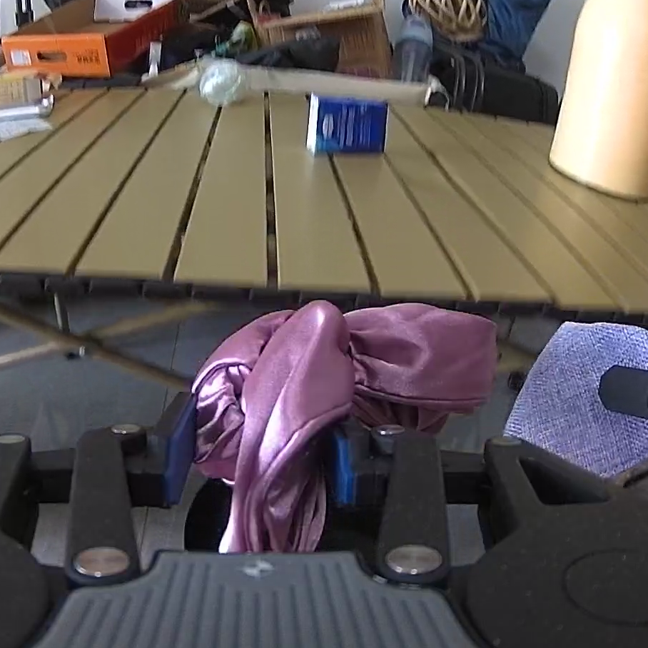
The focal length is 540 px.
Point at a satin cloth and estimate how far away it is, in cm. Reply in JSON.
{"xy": [321, 370], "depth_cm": 12.8}
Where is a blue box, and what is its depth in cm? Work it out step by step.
Position in the image: (347, 125)
Endpoints: (345, 152), (349, 98)
Size in the image = √((349 - 345)² + (152 - 98)²) = 54 px
True size ≈ 5.4 cm
Distance from the camera = focal length × true size / size in the image = 540 × 5.4 / 54 = 54.0 cm
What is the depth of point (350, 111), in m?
0.500
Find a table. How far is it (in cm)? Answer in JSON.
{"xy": [135, 198], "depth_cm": 40.4}
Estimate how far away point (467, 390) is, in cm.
15.5
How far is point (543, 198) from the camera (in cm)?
46.8
